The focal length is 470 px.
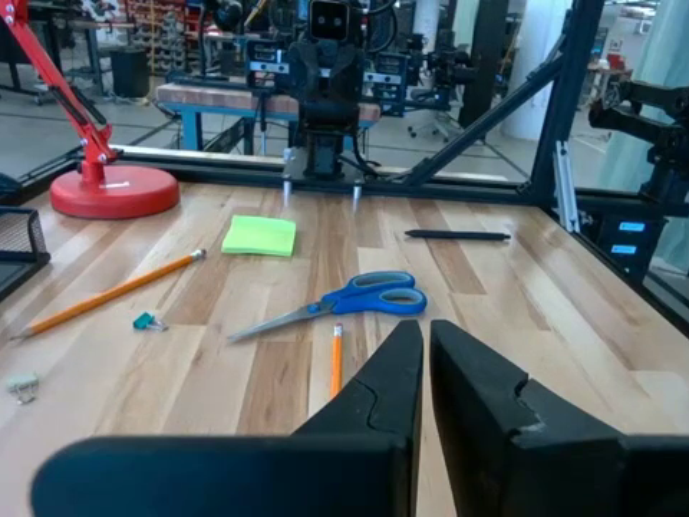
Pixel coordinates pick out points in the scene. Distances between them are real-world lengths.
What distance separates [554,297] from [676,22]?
259.4cm

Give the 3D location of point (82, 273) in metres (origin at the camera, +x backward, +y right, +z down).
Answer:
(-0.464, -0.246, 0.014)

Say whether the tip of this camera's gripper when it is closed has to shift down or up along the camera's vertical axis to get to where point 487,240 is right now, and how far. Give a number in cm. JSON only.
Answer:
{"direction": "up", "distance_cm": 4.4}

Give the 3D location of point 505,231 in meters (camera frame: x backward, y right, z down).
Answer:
(-0.642, 0.230, -0.038)

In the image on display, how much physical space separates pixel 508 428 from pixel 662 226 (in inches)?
34.81

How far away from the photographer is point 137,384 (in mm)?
331

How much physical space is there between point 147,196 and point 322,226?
218mm

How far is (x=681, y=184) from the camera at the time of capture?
73.5cm

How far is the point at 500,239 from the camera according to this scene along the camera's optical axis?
610mm

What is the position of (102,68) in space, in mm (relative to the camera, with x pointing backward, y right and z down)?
(-5766, -2829, -2242)

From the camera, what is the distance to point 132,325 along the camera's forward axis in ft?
1.29

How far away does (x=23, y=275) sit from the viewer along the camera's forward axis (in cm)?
44.7

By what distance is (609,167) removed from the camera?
277.8 centimetres

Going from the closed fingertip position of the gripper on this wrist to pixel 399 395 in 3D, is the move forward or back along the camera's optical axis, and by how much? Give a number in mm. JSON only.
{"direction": "back", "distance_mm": 40}

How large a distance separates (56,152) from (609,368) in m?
3.92

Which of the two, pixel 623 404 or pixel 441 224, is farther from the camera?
pixel 441 224

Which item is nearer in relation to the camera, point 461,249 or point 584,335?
point 584,335

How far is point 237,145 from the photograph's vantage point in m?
2.12

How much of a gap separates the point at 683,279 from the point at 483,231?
2.56m

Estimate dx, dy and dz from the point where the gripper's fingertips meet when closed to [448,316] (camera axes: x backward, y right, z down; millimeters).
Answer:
(-323, 78, 35)

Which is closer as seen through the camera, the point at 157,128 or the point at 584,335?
the point at 584,335

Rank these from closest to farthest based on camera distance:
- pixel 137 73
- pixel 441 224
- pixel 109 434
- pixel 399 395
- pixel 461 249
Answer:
pixel 399 395 → pixel 109 434 → pixel 461 249 → pixel 441 224 → pixel 137 73

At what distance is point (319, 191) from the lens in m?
0.73

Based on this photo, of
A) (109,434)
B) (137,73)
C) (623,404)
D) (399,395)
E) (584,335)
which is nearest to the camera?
(399,395)

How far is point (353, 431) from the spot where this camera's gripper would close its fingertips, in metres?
0.05

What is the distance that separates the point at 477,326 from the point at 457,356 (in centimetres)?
35.4

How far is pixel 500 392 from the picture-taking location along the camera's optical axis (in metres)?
0.07
